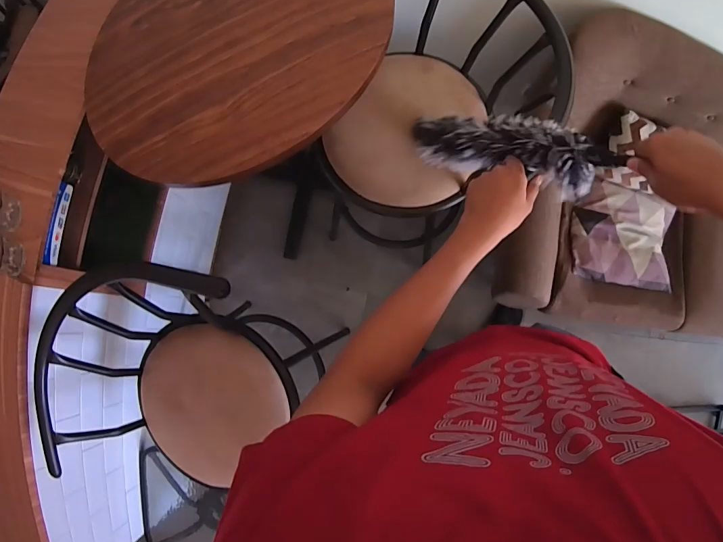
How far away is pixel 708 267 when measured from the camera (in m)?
1.027

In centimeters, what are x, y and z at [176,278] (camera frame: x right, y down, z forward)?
(-28.4, 1.6, 59.1)

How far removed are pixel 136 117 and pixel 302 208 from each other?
0.948m

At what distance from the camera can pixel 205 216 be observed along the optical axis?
4.433 feet

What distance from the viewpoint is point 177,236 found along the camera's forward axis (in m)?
1.178

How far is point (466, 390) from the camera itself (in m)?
0.370

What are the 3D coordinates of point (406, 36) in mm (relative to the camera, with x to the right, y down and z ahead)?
(78, -516, 815)

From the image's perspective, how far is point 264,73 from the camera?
576mm

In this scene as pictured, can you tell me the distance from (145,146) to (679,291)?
1426 millimetres

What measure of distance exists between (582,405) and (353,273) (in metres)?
1.241

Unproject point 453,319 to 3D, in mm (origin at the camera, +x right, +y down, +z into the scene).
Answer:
(355, 194, 1596)

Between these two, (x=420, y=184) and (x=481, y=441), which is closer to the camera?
(x=481, y=441)

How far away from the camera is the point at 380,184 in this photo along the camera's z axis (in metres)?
0.824

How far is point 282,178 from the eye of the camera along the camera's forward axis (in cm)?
151.1

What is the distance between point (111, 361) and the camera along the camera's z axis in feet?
3.136

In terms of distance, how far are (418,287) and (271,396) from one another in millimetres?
462

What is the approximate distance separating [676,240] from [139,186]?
1.616 metres

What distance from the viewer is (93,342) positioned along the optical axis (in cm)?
86.2

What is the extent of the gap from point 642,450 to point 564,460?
52mm
